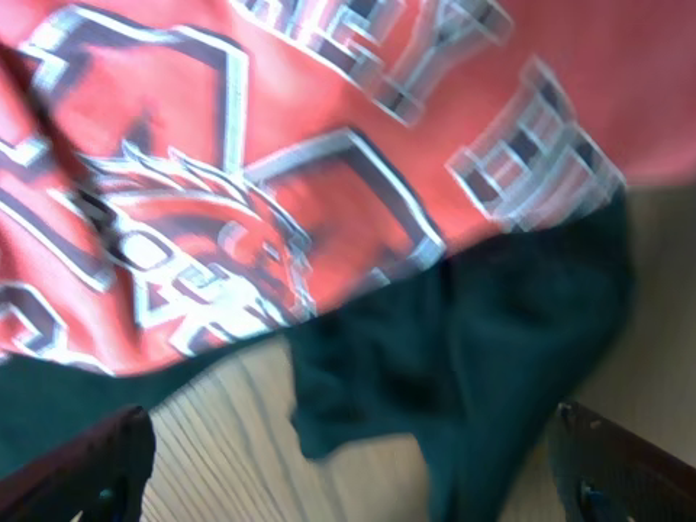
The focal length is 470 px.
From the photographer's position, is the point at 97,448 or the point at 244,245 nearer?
the point at 97,448

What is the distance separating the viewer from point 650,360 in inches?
9.13

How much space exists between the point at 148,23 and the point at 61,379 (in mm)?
148

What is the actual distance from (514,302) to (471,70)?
0.308ft

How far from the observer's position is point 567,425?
0.287 ft

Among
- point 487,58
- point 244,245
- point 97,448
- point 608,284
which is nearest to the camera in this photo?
point 97,448

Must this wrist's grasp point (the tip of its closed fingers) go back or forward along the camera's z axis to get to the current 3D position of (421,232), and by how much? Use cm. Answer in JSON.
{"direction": "forward", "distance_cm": 6.3}

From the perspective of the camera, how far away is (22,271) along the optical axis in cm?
16.1

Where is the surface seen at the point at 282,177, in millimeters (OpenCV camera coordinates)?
(-22, -28, 158)

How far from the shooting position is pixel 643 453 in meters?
0.069

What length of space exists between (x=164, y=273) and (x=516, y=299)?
135 mm

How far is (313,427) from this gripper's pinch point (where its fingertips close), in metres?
0.123

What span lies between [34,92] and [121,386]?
0.121 metres

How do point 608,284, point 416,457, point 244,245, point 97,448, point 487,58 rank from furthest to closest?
point 416,457 → point 608,284 → point 244,245 → point 487,58 → point 97,448

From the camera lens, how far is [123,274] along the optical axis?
6.56 inches

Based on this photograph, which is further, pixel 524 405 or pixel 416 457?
pixel 416 457

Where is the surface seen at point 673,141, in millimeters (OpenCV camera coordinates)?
(115, -42, 163)

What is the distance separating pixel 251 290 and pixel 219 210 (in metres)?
0.029

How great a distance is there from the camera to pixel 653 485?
0.209 feet

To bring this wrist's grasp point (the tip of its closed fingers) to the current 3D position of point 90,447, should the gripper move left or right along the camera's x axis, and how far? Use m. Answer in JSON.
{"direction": "left", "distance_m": 0.040}

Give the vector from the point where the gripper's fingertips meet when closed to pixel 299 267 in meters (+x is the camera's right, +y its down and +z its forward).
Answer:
(-0.016, -0.032, 0.064)

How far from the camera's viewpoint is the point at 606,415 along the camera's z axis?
0.244 m

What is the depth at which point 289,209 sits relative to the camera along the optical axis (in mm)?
158

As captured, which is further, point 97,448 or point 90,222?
point 90,222

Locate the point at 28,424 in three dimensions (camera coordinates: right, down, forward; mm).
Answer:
(-140, 71, 205)

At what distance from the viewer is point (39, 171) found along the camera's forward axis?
0.146 metres

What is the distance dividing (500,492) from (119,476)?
187 mm
